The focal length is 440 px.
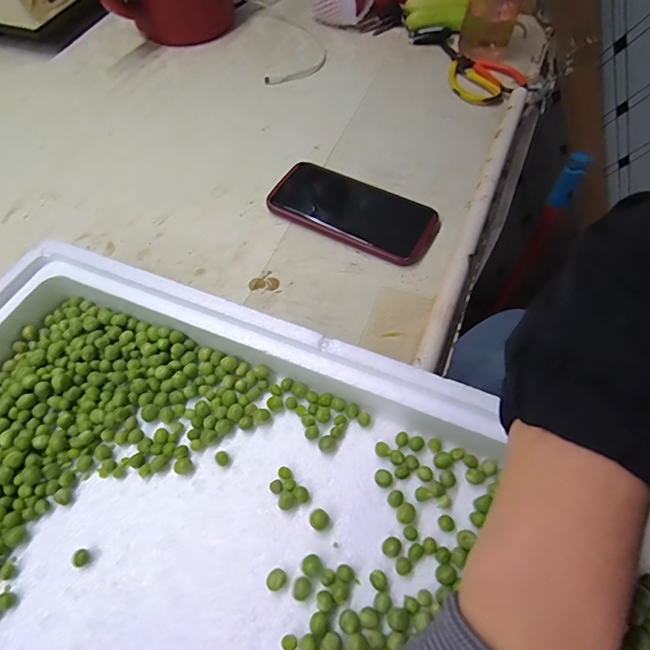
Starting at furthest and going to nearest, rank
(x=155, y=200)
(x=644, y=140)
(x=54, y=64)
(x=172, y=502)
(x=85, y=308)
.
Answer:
(x=644, y=140) → (x=54, y=64) → (x=155, y=200) → (x=85, y=308) → (x=172, y=502)

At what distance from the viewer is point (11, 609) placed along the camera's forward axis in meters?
0.259

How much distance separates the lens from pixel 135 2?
64.1 centimetres

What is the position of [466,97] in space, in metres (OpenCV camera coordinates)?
(0.188, -0.302, 0.582)

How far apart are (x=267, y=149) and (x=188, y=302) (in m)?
0.282

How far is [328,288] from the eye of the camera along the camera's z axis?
41.7 cm

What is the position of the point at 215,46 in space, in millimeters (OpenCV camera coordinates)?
(-171, -433, 682)

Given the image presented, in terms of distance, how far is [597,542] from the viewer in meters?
0.167

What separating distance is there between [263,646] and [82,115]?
2.101 feet

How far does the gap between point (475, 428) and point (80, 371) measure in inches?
11.44

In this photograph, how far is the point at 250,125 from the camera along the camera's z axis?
1.848ft

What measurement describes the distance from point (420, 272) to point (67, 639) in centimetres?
37.6

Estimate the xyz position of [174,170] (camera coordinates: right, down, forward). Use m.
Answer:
(-0.179, -0.183, 0.520)

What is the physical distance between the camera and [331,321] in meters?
0.397

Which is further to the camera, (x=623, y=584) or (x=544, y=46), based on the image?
(x=544, y=46)

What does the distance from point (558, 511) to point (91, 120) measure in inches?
26.17

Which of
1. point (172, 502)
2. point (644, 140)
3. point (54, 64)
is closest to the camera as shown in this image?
point (172, 502)

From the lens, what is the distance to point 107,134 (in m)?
0.562

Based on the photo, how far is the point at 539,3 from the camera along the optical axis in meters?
0.710

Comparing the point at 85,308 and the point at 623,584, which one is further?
the point at 85,308

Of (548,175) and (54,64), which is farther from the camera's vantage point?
(548,175)

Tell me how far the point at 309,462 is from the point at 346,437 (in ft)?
0.101

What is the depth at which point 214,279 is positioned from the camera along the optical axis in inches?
16.73
